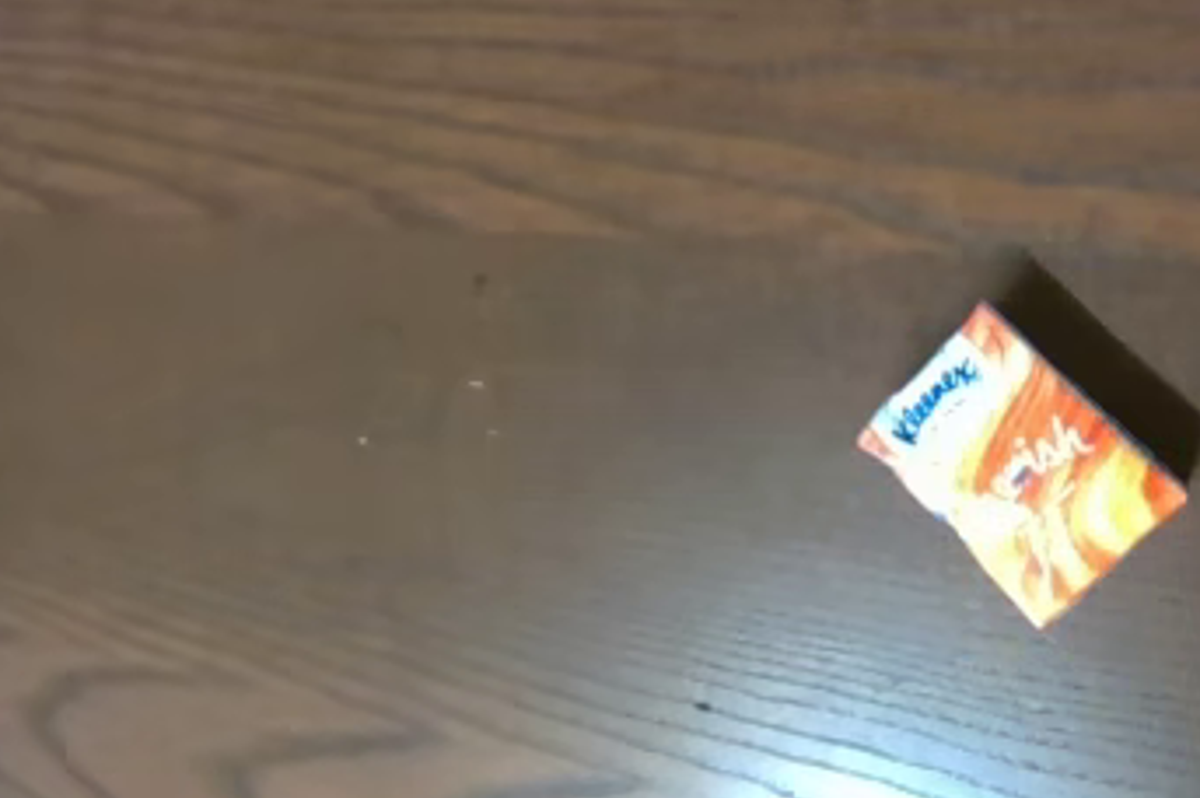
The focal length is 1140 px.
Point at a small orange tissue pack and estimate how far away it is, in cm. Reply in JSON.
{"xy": [998, 442], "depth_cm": 29.5}
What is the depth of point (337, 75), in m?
0.41
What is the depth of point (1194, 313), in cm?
30.6
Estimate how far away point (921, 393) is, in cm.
30.3
